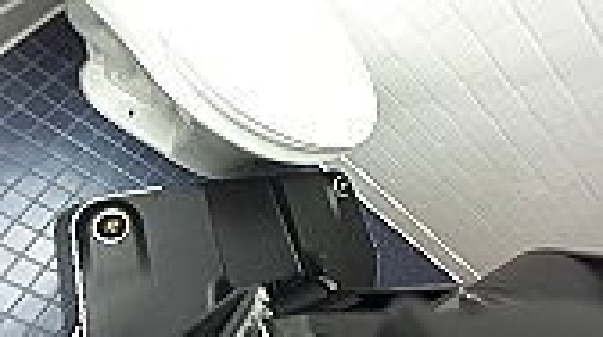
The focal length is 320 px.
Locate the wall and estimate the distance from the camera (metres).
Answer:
(504,116), 0.787 metres

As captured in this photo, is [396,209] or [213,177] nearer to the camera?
[213,177]

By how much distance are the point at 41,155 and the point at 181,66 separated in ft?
1.625

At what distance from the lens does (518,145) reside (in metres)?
0.838

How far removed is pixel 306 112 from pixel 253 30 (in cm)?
17.9

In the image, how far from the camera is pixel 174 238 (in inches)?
22.91

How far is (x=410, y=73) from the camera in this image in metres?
0.792

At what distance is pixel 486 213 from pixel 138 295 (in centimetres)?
107.7

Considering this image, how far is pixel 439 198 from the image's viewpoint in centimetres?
113.5

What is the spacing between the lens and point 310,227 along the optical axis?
2.468ft

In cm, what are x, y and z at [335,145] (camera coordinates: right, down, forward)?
(7.3, -6.2, 61.5)

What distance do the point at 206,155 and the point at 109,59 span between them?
1.055 ft

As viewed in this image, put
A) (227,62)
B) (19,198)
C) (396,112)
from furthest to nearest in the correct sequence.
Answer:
1. (396,112)
2. (19,198)
3. (227,62)

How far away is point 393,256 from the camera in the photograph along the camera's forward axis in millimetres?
1332

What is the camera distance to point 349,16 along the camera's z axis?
2.407ft

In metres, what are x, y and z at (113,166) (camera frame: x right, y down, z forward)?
(-0.468, -0.027, 0.815)

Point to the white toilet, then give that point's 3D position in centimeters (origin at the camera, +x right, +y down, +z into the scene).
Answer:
(134, 98), at (-42.8, -20.8, 84.3)

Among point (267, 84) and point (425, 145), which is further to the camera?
point (425, 145)

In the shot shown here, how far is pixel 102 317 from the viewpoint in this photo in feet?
1.579
